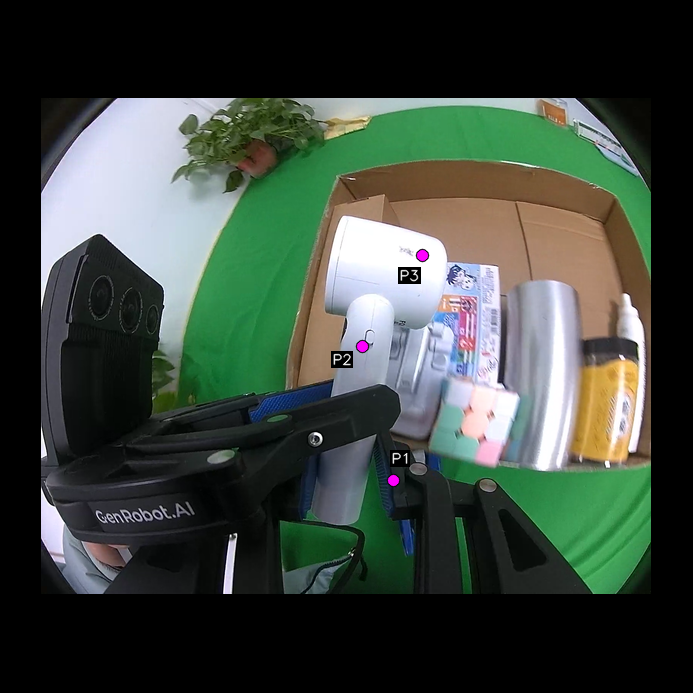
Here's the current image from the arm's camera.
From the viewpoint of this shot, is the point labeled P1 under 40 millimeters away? No.
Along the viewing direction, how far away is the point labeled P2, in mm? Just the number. 98
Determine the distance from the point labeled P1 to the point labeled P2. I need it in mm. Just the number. 54
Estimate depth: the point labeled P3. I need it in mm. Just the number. 94
